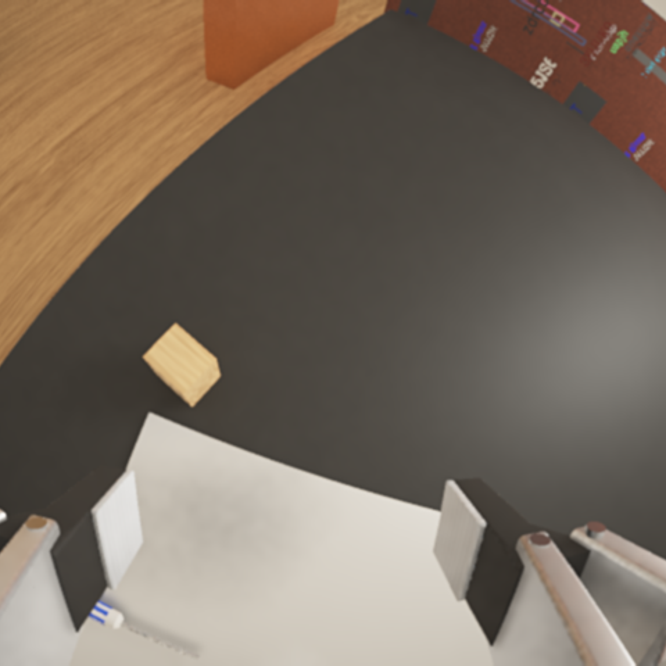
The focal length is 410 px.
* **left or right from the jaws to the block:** left
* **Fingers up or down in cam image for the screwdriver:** down
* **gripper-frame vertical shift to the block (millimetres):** 10 up
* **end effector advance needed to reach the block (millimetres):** 161
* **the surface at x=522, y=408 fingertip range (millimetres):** 303
